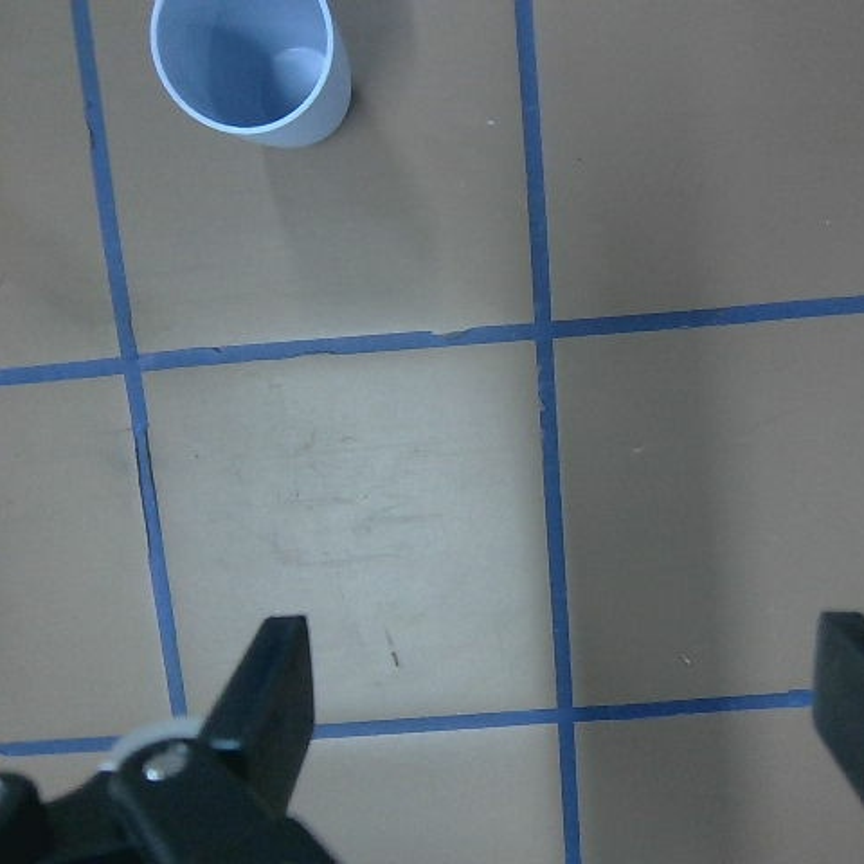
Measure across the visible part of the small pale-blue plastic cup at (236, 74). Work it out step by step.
Real size ≈ 9.0 cm
Edge pixels: (157, 74), (350, 74)
Size in pixels = 350 - 157 = 193 px
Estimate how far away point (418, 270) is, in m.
0.466
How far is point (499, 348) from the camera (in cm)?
47.3
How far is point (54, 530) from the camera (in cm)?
49.0
